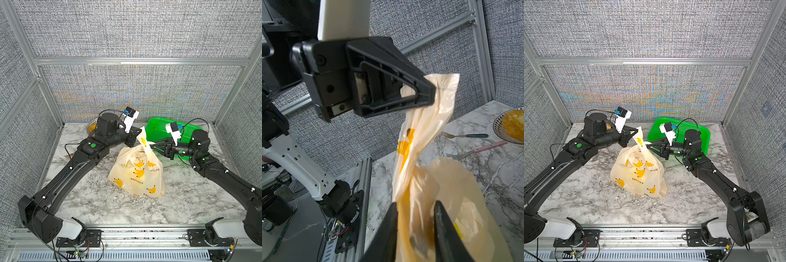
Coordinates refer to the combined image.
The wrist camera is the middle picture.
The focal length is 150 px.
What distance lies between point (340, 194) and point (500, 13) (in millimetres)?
843

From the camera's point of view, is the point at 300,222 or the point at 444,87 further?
the point at 300,222

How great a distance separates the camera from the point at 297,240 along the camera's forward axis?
24.52 inches

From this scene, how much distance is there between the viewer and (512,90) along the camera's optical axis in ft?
1.925

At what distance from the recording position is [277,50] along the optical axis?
0.190 metres

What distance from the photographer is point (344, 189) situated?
519 millimetres

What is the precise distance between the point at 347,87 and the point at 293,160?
37.8 cm

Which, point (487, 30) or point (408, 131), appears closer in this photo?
point (408, 131)

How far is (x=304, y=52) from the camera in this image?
124 millimetres

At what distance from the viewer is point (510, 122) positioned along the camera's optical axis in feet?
1.447

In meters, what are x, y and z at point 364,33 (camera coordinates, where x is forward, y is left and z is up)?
(0.148, 0.027, 0.090)

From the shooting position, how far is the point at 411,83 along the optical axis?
114 mm

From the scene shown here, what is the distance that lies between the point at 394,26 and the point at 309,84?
623 mm

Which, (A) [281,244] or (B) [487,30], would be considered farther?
(A) [281,244]

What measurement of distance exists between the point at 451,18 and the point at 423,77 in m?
0.699

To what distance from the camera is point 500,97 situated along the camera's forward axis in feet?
2.241

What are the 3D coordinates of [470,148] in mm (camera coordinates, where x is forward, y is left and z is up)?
(543, -307, -65)
